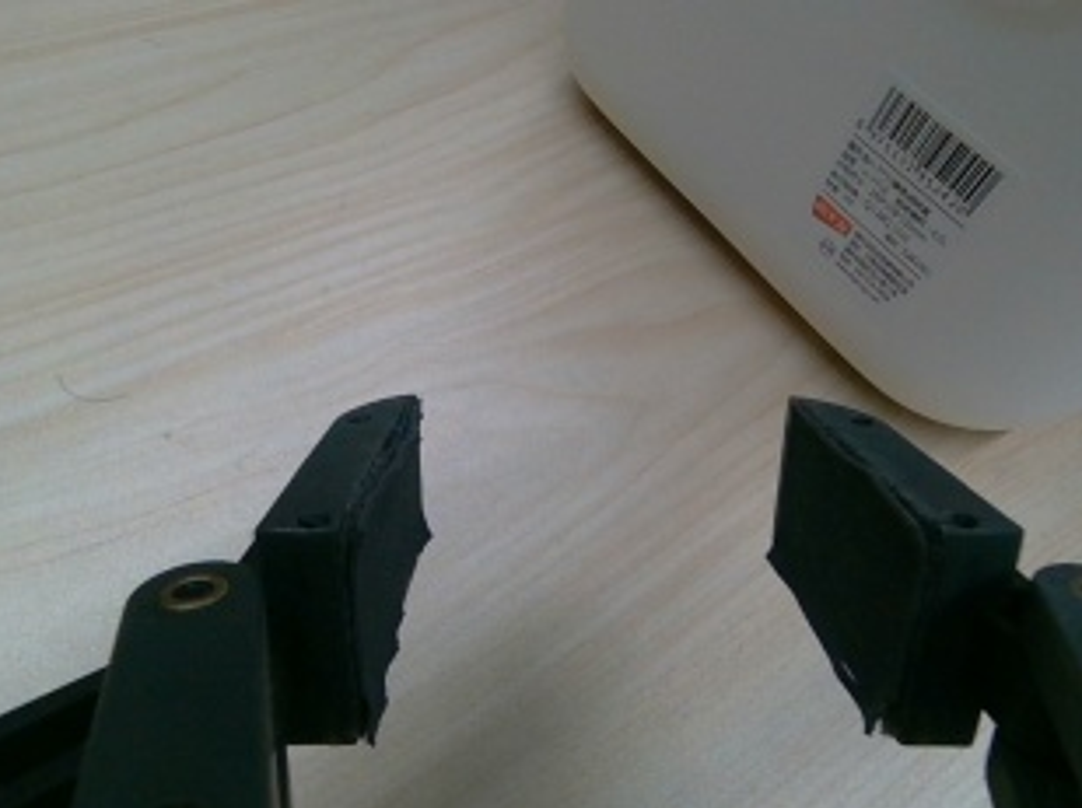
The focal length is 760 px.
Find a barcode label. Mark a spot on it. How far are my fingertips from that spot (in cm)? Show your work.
Where the fingertips would meet: at (604, 470), depth ≈ 11.4 cm
Barcode label: at (950, 162), depth ≈ 12.5 cm
Ahead = object depth − fingertip depth = 12.5 − 11.4 = 1.1 cm
Right of the fingertips ≈ 5.8 cm
Down from the fingertips ≈ -5.0 cm
Straight-line distance = √(ahead² + right² + down²) = √(1.1² + 5.8² + (-5.0)²) = 7.7 cm
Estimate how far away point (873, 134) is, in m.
0.134
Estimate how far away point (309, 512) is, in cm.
6.7
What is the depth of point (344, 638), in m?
0.067
